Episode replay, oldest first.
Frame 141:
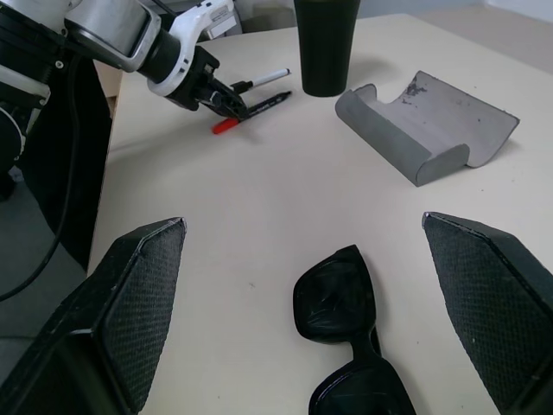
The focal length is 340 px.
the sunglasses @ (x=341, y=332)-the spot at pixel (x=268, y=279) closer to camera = The sunglasses @ (x=341, y=332)
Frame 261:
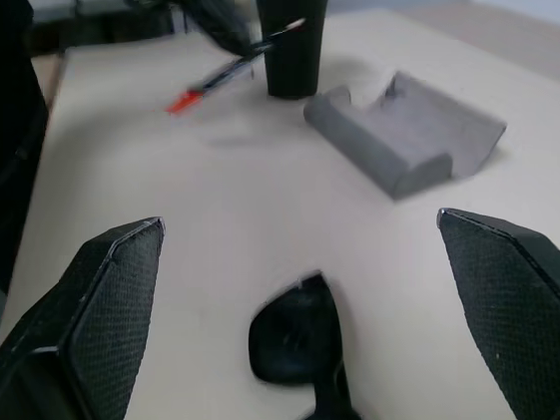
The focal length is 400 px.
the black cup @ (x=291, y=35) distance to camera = 403 mm
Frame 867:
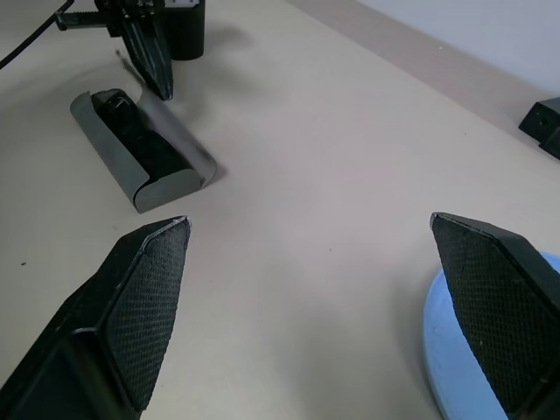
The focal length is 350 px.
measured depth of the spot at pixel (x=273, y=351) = 215 mm
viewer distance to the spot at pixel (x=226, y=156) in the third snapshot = 347 mm
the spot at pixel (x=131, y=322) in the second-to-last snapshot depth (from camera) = 76 mm
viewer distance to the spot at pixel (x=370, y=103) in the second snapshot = 454 mm
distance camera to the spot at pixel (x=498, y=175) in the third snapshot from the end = 313 mm
